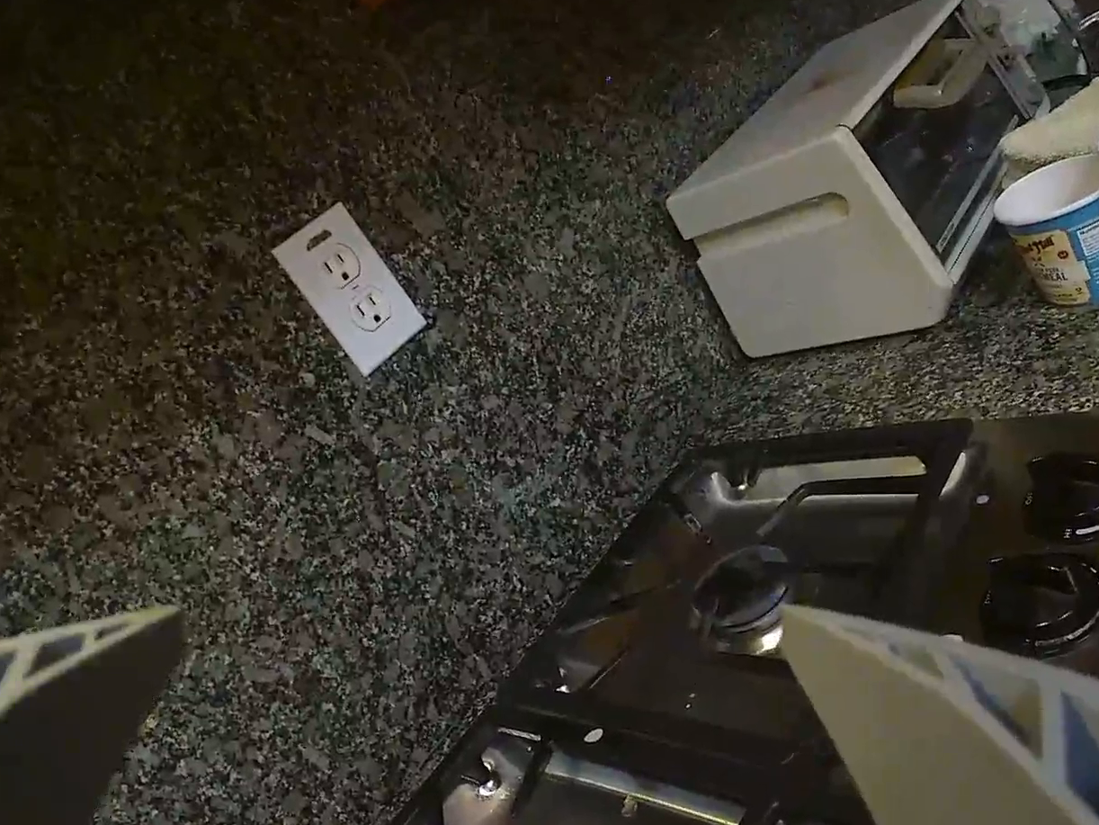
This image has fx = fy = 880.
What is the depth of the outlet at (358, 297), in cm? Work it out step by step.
Real size ≈ 11.1 cm
Edge pixels: (306, 227), (396, 349)
Size in the image = √((396 - 306)² + (349 - 227)²) = 152 px
Distance from the camera = focal length · real size / size in the image = 880 · 11.1 / 152 = 64.3 cm
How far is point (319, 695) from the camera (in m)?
0.592
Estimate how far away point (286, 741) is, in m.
0.576
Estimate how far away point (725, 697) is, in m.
0.487
